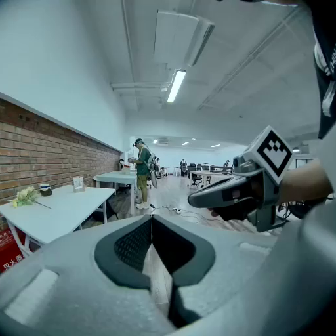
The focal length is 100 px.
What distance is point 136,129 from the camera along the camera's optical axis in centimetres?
342.8

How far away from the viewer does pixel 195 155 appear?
5.312 meters

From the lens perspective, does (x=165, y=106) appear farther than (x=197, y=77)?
Yes

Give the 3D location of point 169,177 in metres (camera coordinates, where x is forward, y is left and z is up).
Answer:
(5.341, -0.057, -0.513)

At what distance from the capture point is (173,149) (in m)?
5.111

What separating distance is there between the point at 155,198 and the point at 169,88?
3080 millimetres

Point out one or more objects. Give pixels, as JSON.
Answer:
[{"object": "flowers", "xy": [24, 195]}]

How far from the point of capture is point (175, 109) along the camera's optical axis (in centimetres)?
362.8

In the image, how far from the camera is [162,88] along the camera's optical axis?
6.399 feet

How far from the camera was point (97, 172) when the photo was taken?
169.2 cm

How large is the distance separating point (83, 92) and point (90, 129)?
21.38 inches

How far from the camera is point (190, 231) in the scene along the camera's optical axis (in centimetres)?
7.5

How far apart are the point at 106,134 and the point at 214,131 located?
4.110m

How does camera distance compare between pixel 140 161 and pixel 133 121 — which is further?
pixel 133 121

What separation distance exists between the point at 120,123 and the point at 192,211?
10.309ft

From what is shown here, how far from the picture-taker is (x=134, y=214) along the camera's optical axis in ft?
5.970

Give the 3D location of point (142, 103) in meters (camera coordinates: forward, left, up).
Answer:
(3.073, 0.845, 2.321)

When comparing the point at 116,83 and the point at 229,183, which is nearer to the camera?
the point at 229,183
